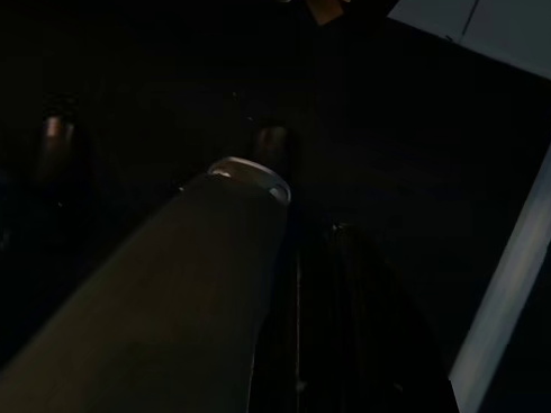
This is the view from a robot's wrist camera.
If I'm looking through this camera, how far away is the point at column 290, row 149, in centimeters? Somewhere near 60.8 centimeters.
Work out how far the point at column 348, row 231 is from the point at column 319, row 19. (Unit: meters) They're about 0.549 meters apart.
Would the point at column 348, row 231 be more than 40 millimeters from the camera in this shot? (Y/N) Y
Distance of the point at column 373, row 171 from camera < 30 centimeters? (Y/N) N
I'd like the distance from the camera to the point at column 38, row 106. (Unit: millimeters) Around 622 millimeters.
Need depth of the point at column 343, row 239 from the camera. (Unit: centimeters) Depth: 8.9 centimeters.
